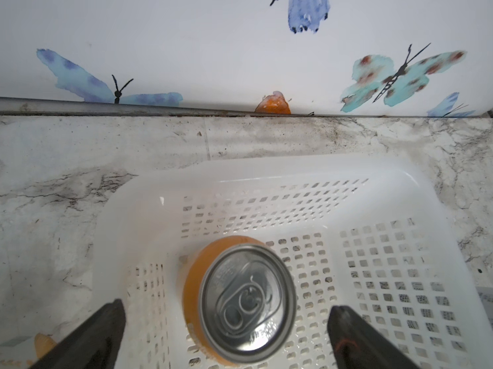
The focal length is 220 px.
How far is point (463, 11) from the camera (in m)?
0.22
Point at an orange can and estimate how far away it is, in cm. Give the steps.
Pixel: (238, 287)
Edges: (182, 307), (294, 292)
Span in pixels = √((294 − 182)² + (307 − 292)²) = 113 px
Physical span ≈ 6.0 cm
Depth = focal length × physical span ÷ span in pixels = 220 × 6.0 ÷ 113 = 11.7 cm
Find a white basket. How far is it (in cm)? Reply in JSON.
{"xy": [347, 215], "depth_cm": 23.4}
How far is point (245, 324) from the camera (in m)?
0.11
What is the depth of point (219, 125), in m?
0.28
